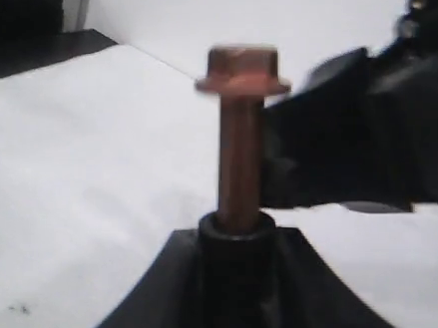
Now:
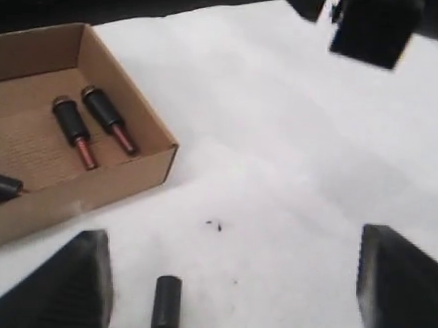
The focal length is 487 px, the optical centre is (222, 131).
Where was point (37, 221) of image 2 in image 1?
out of view
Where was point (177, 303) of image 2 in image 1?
out of view
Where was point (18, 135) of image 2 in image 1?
out of view
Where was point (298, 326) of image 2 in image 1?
out of view
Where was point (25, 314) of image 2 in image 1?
on the gripper
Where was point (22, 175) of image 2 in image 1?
out of view
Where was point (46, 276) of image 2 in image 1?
on the gripper
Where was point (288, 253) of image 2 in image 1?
out of view
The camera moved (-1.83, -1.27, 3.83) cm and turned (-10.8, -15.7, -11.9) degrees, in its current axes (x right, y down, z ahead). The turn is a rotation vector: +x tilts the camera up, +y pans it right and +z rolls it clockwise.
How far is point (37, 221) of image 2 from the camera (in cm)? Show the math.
In image 1: out of view, so can't triangulate
Depth by eye ≈ 33.1 cm
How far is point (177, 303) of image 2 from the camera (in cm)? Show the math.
In image 1: out of view, so can't triangulate
Depth by eye ≈ 32.8 cm
